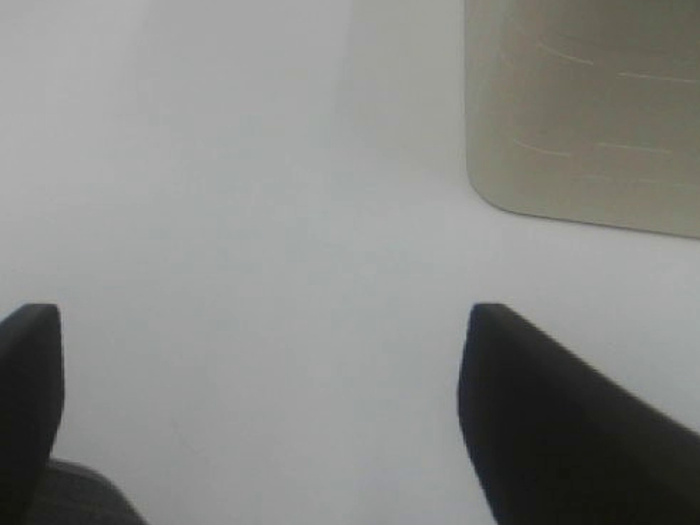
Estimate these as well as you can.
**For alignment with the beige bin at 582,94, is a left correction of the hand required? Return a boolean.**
false

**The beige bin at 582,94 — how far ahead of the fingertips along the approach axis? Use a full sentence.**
The forward offset of the beige bin at 582,94 from the gripper's fingertips along the approach axis is 8.9 inches.

